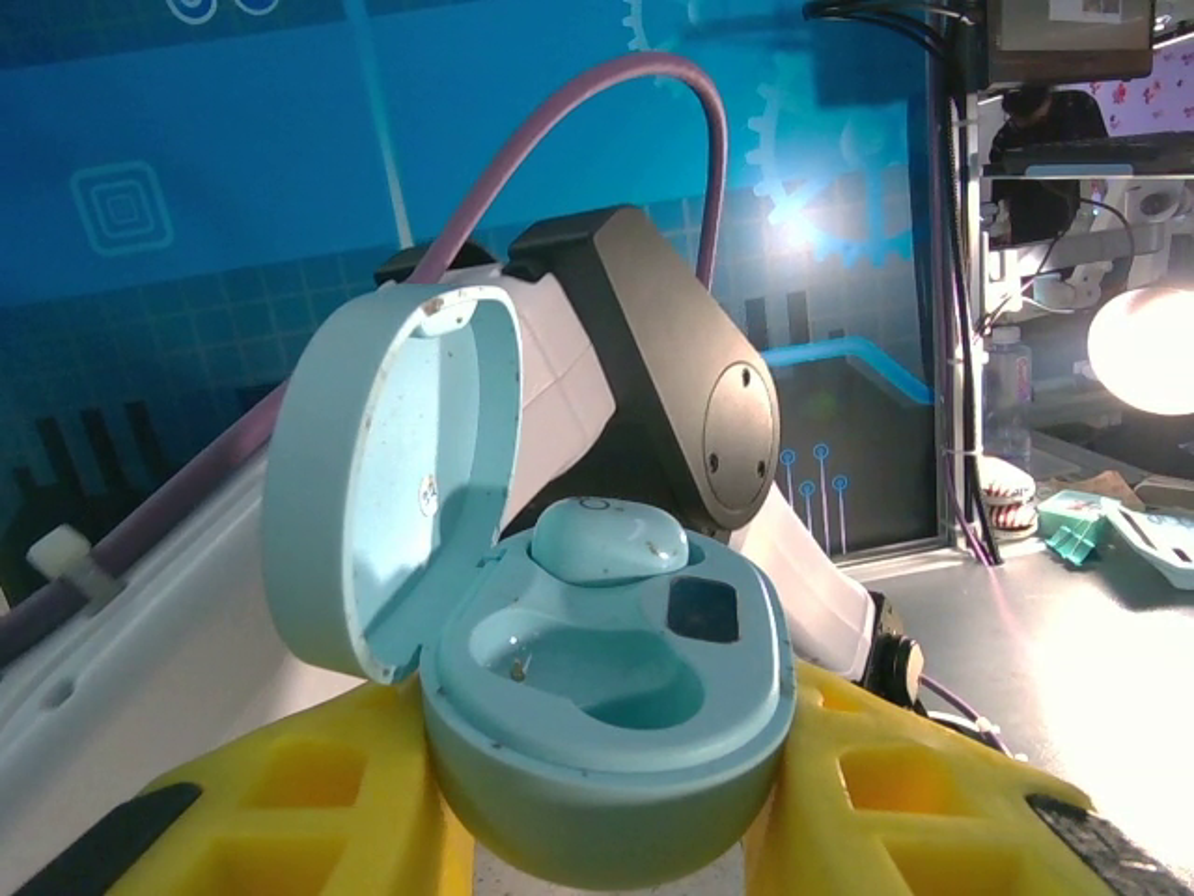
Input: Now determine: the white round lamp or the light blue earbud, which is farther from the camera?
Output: white round lamp
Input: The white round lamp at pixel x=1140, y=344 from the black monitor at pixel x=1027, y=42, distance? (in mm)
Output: 305
